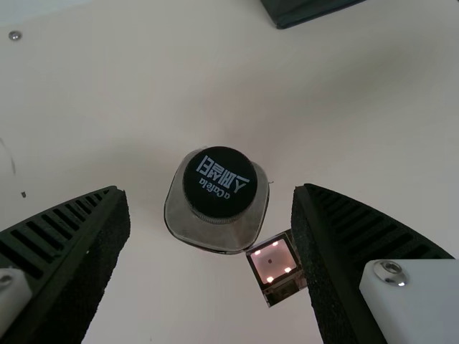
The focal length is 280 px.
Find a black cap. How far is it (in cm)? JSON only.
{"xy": [220, 182], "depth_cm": 14.4}
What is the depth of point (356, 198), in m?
0.318
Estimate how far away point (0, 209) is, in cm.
28.9
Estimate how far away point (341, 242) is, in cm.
8.5
